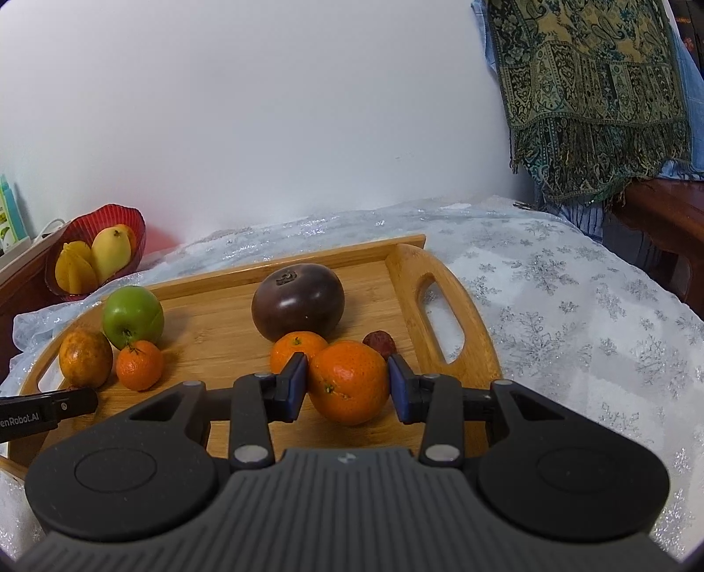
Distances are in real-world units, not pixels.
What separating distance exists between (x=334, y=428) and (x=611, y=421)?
166mm

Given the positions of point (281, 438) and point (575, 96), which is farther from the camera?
point (575, 96)

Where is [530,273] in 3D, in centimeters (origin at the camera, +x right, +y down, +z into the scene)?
(17.4, -0.6, 27.9)

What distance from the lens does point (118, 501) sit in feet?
0.114

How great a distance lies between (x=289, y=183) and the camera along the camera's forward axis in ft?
1.944

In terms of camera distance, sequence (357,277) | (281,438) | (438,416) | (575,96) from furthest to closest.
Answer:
(575,96) → (357,277) → (281,438) → (438,416)

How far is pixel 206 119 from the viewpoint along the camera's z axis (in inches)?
20.28

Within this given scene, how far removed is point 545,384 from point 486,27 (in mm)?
610

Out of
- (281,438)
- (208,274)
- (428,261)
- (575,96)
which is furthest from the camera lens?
(575,96)

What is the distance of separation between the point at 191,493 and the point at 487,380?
5.40 inches

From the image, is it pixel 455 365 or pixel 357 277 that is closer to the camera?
pixel 455 365

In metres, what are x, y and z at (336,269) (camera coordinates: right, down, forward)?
(-0.011, -0.010, 0.319)

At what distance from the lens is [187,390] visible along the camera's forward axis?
0.083 metres

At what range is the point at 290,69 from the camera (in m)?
0.491

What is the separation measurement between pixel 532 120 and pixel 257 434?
599mm

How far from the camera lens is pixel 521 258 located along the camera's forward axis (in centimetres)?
31.0

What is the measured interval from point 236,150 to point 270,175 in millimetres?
84

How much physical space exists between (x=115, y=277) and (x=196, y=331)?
0.940ft

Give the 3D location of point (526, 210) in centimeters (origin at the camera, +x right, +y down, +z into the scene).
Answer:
(27.2, -10.4, 43.7)

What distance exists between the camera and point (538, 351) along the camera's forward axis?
194mm

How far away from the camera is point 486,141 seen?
0.578 metres

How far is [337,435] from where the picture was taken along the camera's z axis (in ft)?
0.532
